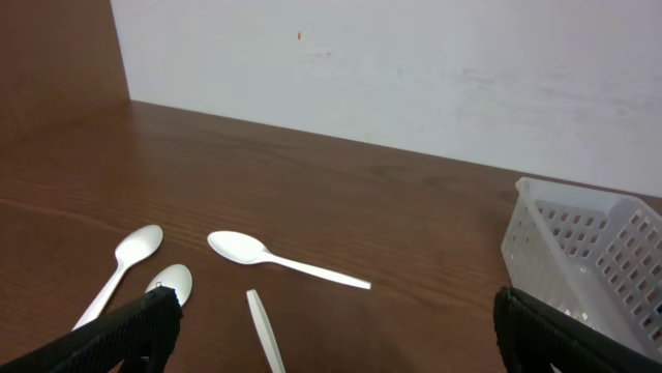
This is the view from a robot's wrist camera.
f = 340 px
- Horizontal alignment with the white basket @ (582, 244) requires moving which way, left or right? Answer in a sentence.
- From the hand's current position, the white basket is to the right.
- Looking at the image, is the white spoon @ (173, 278) situated on the gripper's left or right? Tell me briefly.
- The white spoon @ (173, 278) lies to the gripper's left.
- In the direction the gripper is pointing, how far off is the white spoon @ (173, 278)? Measure in centimetres. Answer in a sentence.
- Along the tool axis, the white spoon @ (173, 278) sits beyond the tool tip by 17.1 centimeters.
- Does the TCP fall short of the white basket after 40 centimeters along its heading?
- No.
